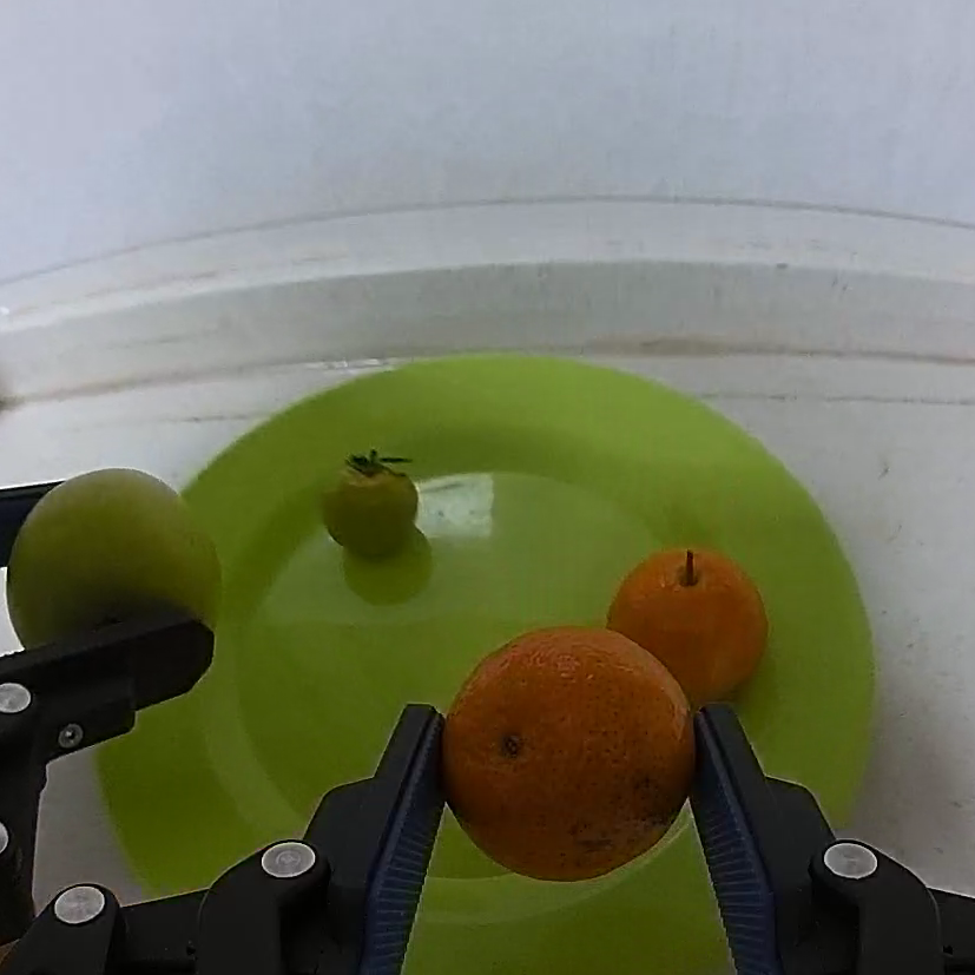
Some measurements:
Q1. Which way, left or right in the image, would the small green fruit at x=107, y=548 be shoved if the small orange at x=566, y=756 were pushed straight into it? Answer in JSON.
A1. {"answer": "left"}

Q2. Which side of the image is free of the small green fruit at x=107, y=548, right or left? Answer in JSON.
A2. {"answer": "right"}

